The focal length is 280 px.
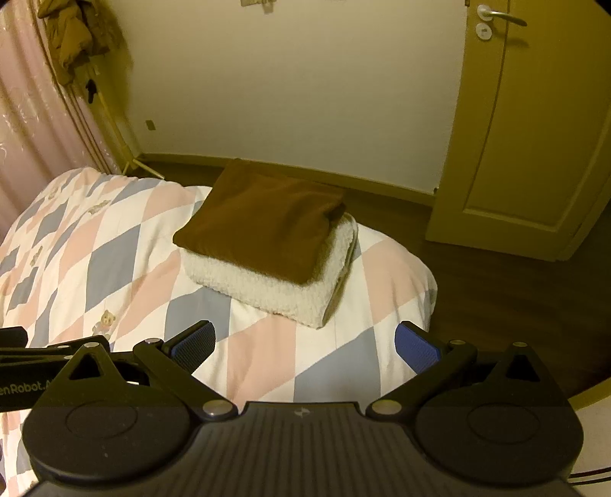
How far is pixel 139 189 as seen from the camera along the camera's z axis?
67.8 centimetres

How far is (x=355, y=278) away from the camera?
49.3cm

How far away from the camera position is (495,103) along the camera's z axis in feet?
2.302

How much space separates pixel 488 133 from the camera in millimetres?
801

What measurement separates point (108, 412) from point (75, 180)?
48.75 inches

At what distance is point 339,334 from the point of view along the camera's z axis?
0.429 meters

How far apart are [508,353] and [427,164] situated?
4.801ft

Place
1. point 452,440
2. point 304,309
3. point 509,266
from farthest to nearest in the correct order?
point 509,266 > point 304,309 > point 452,440

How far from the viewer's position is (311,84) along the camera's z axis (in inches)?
46.65

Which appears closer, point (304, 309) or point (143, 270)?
point (304, 309)

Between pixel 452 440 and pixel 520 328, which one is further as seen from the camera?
pixel 520 328

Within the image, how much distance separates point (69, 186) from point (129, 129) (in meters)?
1.289

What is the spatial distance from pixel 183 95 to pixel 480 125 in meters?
1.625

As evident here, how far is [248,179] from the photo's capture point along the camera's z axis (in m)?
0.540

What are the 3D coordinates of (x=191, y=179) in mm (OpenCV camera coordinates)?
(-796, -576, 1814)

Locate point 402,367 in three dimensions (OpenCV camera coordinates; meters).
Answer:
(0.147, 0.160, 0.398)

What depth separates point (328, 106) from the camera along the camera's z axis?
4.139ft

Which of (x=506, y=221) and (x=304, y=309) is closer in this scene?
(x=304, y=309)

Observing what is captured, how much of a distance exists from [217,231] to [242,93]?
48.86 inches

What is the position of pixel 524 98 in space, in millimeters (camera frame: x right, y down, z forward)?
(744, -557, 637)

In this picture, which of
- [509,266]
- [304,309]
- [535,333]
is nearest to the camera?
[304,309]

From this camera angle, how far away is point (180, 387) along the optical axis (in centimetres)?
6.4

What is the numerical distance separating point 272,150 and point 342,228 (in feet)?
4.190
